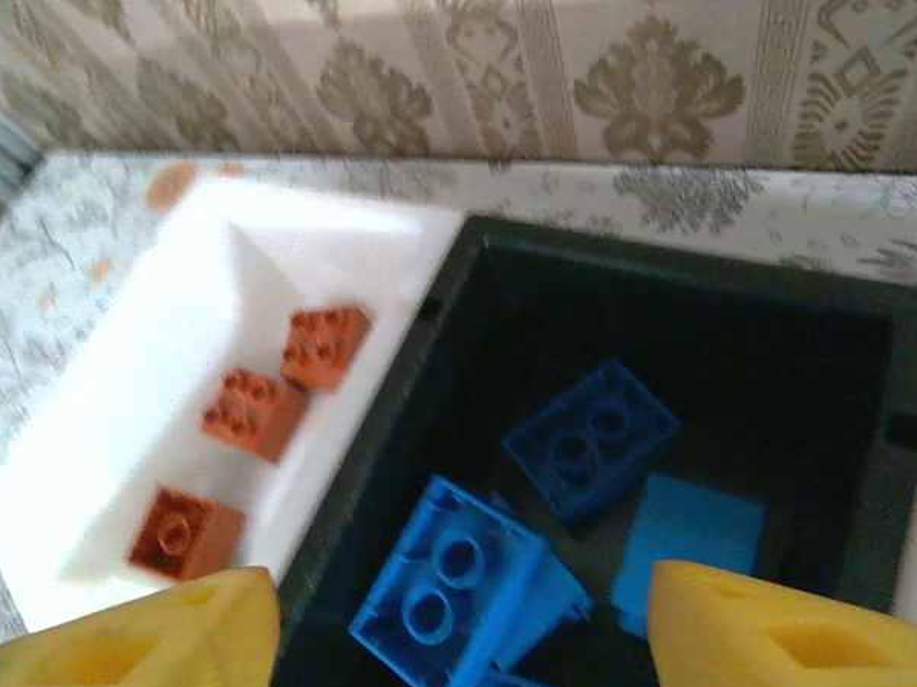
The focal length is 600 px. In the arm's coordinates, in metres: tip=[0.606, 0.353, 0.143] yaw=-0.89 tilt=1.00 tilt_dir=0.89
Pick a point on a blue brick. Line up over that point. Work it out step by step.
Blue brick: pixel (460, 589)
Where the gripper would land: (562, 646)
Offset right in the image ≈ -0.020 m
Offset up in the image ≈ 0.012 m
Image right, in the arm's axes = (cos(yaw), sin(yaw)) = (cos(-0.89), sin(-0.89)) = (0.629, -0.777)
Image up, in the arm's axes = (-sin(yaw), cos(yaw)) = (0.777, 0.629)
Move = offset right × image right + offset up × image up = -0.020 × (0.629, -0.777) + 0.012 × (0.777, 0.629) = (-0.003, 0.023) m
Target = tip + move = (0.606, 0.353) + (-0.003, 0.023) = (0.603, 0.376) m
Length of the move = √((-0.003)² + 0.023²) = 0.023 m
Lined up already (within 0.02 m)? 0.023 ≥ 0.02, so no
